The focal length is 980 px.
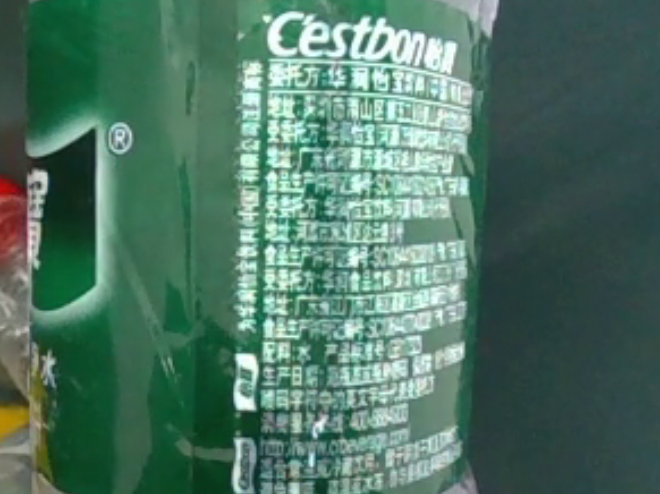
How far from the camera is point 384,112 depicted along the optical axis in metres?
0.106

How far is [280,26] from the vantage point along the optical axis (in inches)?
3.99

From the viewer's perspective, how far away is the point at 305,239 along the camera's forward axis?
4.04 inches

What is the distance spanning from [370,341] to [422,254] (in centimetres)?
1.2

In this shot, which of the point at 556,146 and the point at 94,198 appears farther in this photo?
the point at 556,146

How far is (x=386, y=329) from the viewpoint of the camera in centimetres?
10.7

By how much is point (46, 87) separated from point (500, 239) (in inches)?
9.34

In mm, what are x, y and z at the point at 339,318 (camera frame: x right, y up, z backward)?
(1, -8, -104)

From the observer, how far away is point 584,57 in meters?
0.281

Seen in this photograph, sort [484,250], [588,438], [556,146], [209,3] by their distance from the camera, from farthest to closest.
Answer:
[484,250] > [556,146] > [588,438] > [209,3]

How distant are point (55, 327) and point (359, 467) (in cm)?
3.7

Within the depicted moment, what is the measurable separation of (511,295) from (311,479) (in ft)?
0.729

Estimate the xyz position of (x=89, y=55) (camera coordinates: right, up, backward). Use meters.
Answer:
(-0.025, 0.020, -0.105)

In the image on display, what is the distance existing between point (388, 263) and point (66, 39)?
4.2 cm

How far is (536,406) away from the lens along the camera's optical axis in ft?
0.929

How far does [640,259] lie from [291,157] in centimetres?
19.3

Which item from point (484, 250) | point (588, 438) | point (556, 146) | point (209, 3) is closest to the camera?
point (209, 3)

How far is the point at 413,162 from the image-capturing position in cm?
10.9

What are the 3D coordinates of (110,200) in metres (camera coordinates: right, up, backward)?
(-0.023, 0.005, -0.103)

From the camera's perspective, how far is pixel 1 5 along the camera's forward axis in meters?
0.321

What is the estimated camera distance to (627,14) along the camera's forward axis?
268 mm

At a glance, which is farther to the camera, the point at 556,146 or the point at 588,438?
the point at 556,146
